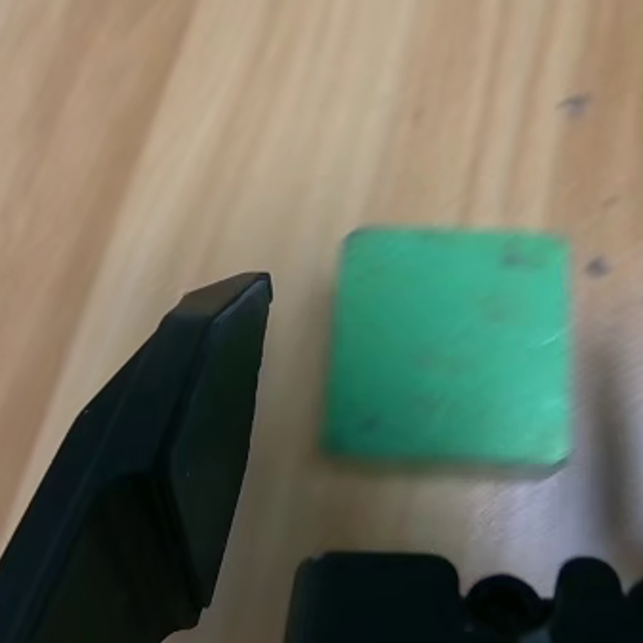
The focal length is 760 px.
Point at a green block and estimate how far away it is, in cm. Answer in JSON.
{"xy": [451, 344], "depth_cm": 12.2}
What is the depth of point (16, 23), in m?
0.197
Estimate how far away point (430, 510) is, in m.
0.149
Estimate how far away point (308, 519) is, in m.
0.149
